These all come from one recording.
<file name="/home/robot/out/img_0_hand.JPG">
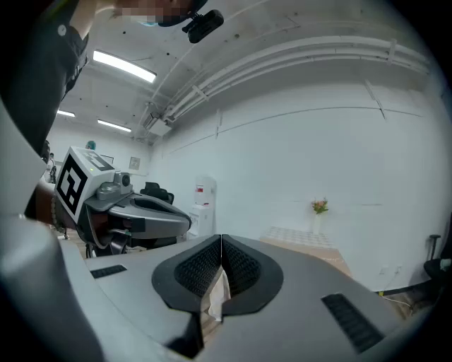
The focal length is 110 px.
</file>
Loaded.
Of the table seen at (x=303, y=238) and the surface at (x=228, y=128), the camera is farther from the surface at (x=228, y=128).
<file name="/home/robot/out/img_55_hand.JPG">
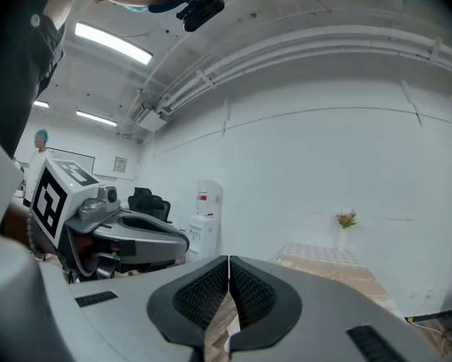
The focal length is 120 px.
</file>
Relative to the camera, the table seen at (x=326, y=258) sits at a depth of 0.61 m.
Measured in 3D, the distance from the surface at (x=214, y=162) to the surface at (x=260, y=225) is 1.04 m.
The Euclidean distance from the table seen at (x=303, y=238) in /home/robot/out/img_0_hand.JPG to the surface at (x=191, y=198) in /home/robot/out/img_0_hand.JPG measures 1.82 m.
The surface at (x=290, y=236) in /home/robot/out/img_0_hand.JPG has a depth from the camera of 0.79 m.
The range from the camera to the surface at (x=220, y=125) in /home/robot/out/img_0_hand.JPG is 1.77 m.
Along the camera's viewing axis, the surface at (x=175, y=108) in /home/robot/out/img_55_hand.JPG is 2.15 m out.
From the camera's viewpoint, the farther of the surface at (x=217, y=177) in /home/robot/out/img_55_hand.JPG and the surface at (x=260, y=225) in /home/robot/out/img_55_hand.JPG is the surface at (x=217, y=177) in /home/robot/out/img_55_hand.JPG.
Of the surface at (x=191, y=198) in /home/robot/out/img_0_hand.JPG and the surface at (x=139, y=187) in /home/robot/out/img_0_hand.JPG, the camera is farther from the surface at (x=139, y=187) in /home/robot/out/img_0_hand.JPG.
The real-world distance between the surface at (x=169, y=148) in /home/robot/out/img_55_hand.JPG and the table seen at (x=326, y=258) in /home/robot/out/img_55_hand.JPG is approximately 3.17 m.
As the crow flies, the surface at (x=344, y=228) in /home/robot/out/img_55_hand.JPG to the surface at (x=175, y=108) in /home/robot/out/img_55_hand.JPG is 2.94 m.
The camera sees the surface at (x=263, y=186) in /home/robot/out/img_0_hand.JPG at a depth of 1.21 m.
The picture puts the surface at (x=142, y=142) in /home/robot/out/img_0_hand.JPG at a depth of 3.80 m.
